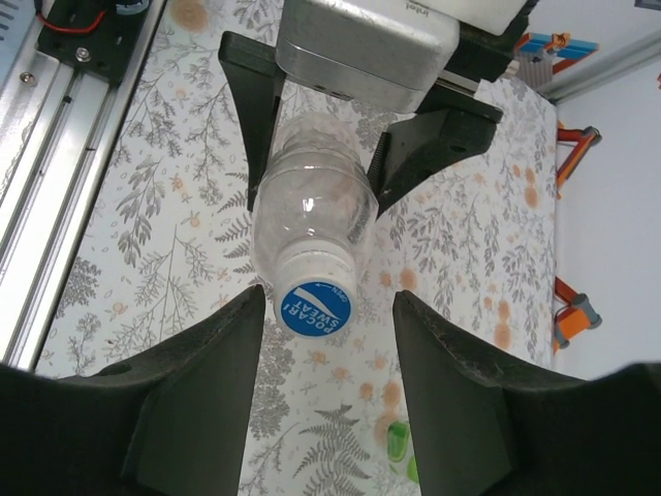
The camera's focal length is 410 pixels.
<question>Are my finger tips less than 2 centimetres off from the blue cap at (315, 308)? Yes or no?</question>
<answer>yes</answer>
